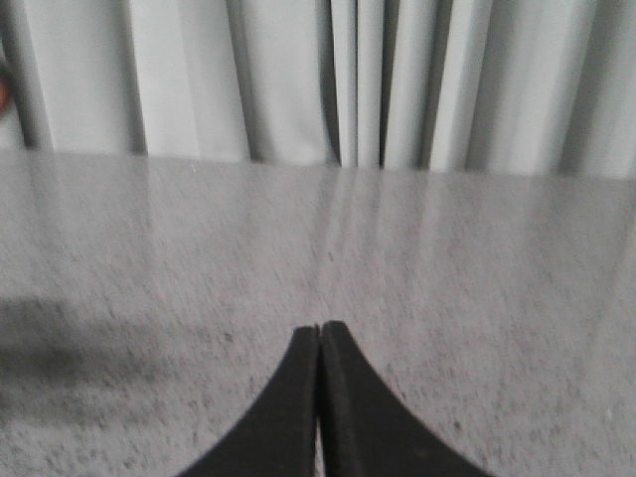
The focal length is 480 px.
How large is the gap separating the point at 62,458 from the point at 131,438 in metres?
0.03

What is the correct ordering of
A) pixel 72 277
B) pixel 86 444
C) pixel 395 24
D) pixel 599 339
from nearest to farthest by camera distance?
pixel 86 444
pixel 599 339
pixel 72 277
pixel 395 24

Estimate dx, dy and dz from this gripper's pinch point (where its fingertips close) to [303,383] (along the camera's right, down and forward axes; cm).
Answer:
(-0.4, -0.5, -3.1)

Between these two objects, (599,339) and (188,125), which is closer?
(599,339)

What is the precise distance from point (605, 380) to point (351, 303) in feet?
0.47

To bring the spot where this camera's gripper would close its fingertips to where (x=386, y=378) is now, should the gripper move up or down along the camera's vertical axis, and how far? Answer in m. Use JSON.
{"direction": "down", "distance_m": 0.044}

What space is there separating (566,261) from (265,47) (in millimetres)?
421

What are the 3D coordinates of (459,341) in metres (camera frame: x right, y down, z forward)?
(0.078, 0.064, 0.278)

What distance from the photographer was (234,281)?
32.9 centimetres

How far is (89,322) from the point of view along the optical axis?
11.07 inches

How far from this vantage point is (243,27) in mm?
591

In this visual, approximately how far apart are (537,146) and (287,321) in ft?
1.56

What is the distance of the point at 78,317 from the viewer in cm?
28.6

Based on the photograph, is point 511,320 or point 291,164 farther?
point 291,164

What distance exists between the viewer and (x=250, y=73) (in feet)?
2.01

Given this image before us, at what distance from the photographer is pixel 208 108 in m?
0.59

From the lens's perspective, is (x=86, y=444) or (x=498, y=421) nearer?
(x=86, y=444)

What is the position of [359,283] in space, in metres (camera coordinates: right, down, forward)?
(0.026, 0.038, 0.334)

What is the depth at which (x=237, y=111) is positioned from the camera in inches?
23.95

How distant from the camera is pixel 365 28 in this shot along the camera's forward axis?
1.862 feet

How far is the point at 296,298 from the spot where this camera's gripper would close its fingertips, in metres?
0.20

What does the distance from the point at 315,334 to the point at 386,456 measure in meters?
0.04

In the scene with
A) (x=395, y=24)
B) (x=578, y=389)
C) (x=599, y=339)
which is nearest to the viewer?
(x=578, y=389)

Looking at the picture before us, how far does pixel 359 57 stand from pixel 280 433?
56.5cm

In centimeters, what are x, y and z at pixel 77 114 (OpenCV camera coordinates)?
(-30.2, -14.0, 60.6)

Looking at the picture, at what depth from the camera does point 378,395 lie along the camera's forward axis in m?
0.08

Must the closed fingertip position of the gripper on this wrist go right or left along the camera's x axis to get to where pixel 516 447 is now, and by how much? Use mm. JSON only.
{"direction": "right", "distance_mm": 83}
